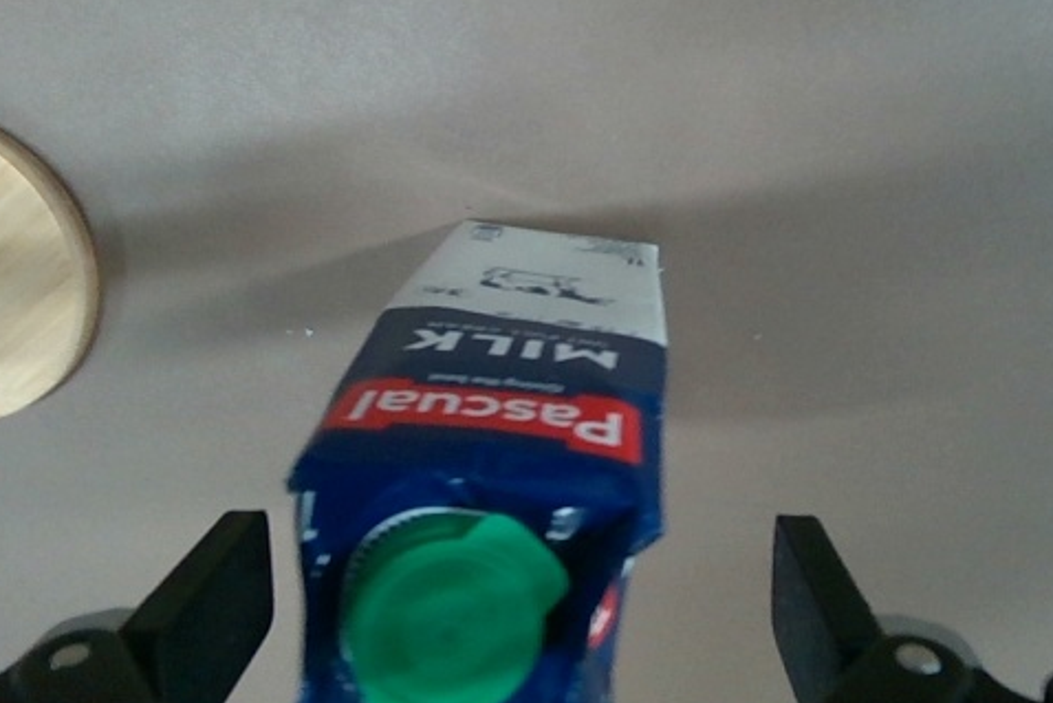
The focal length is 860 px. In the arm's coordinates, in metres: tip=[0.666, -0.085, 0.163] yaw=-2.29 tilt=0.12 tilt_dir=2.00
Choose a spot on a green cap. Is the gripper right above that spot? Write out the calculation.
Green cap: pixel (450, 620)
Going straight down, the gripper lands at: (521, 566)
Gap right in the picture ≈ -0.008 m
Gap up in the picture ≈ 0.010 m, after correcting for the viewing angle (in raw pixels, the point is below the landing spot)
Picture right, in the arm's axes = (cos(yaw), sin(yaw)) = (cos(-2.29), sin(-2.29)) = (-0.659, -0.752)
Picture up, in the arm's axes = (-sin(yaw), cos(yaw)) = (0.752, -0.659)
Move = gap right * picture right + gap up * picture up = -0.008 * (-0.659, -0.752) + 0.010 * (0.752, -0.659) = (0.013, -0.001) m
Target = tip + move = (0.666, -0.085) + (0.013, -0.001) = (0.679, -0.086) m
Length of the move = sqrt(0.013^2 + (-0.001)^2) = 0.013 m
Lined up (within 0.02 m)? 0.013 < 0.02, so yes
